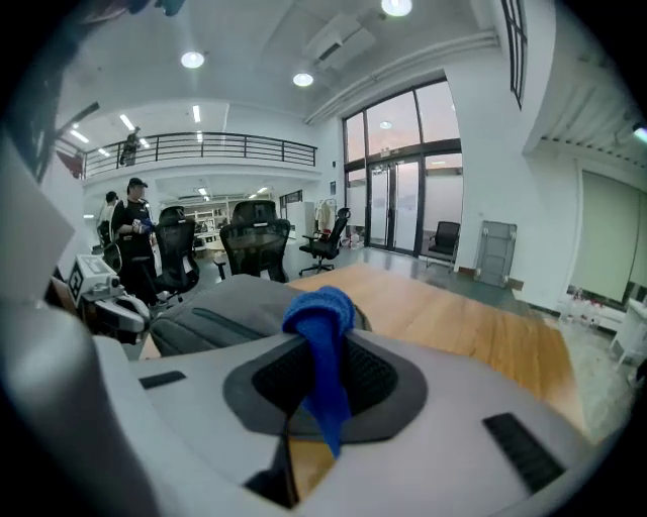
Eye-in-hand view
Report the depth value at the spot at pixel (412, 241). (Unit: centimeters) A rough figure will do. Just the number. 358
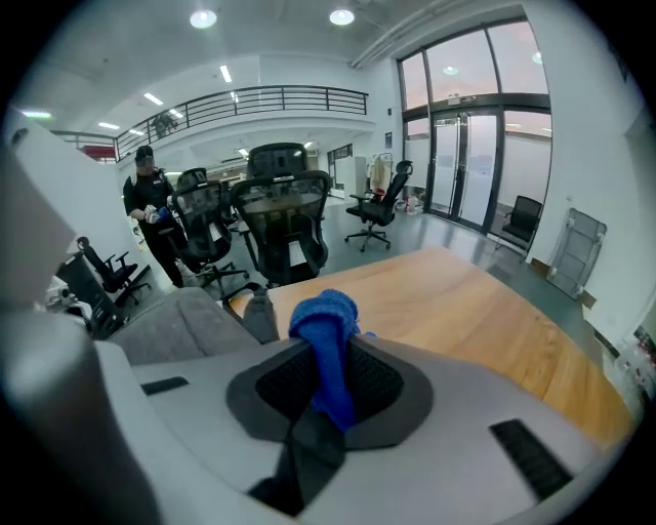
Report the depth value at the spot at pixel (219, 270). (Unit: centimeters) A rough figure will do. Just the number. 159
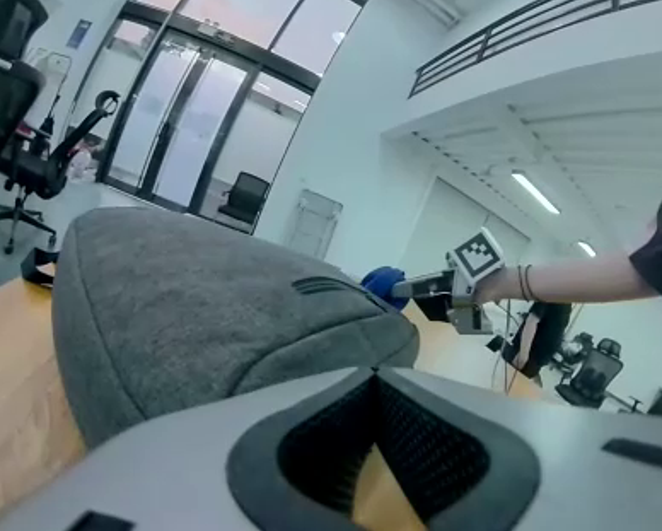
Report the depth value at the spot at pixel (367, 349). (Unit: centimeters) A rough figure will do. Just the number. 21
